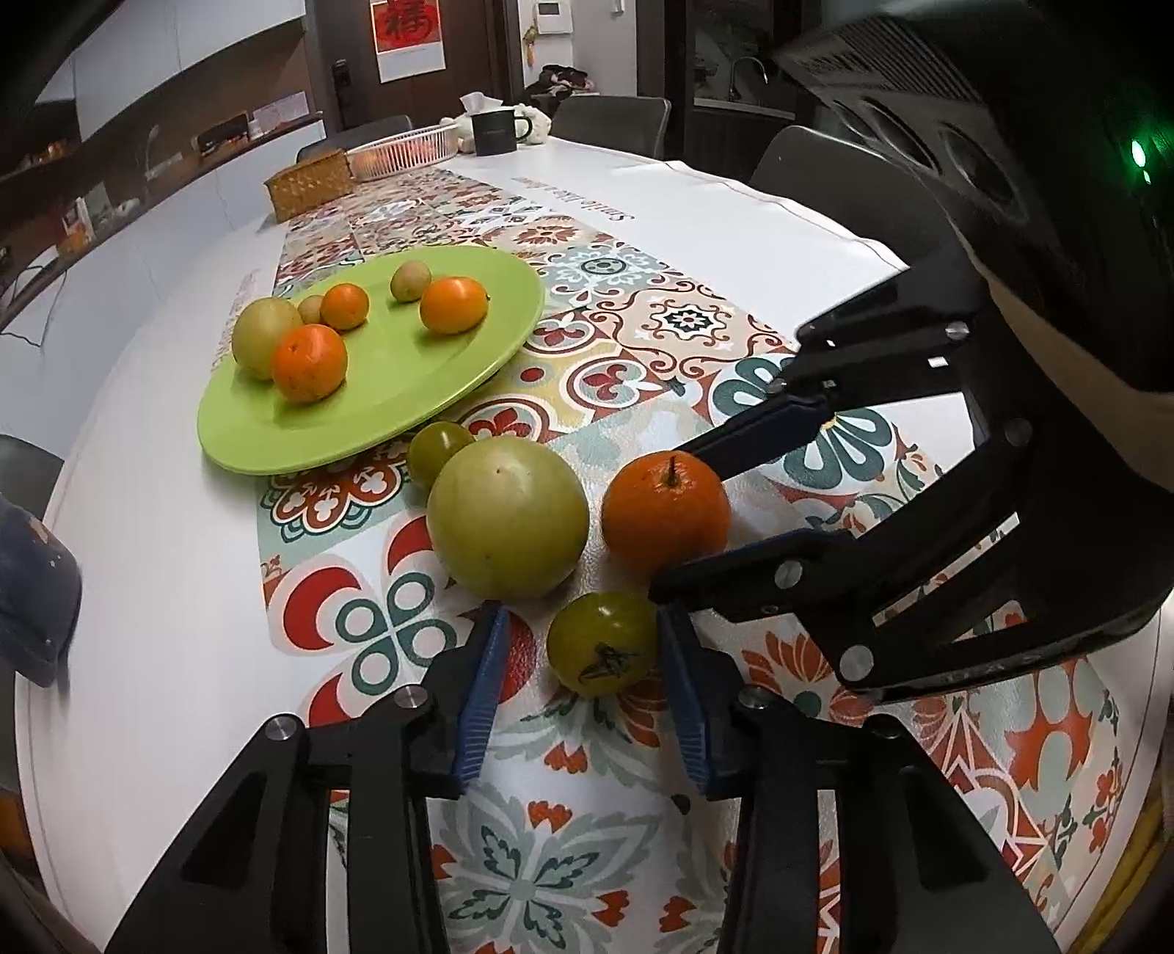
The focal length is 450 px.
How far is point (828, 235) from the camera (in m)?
0.359
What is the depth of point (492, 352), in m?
0.191
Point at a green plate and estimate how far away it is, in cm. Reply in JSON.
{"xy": [382, 412], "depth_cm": 17.9}
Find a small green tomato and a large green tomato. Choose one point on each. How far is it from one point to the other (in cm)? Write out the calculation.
Small green tomato: pixel (602, 643), depth ~ 10.7 cm
Large green tomato: pixel (508, 518), depth ~ 11.5 cm
Difference across the image ~ 3.9 cm
Depth difference = 11.5 - 10.7 = 0.8 cm
Distance = sqrt(difference across the image**2 + depth difference**2) = sqrt(3.9**2 + 0.8**2) = 4.0 cm
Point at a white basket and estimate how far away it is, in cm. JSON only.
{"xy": [404, 151], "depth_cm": 62.2}
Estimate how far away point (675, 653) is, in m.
0.095
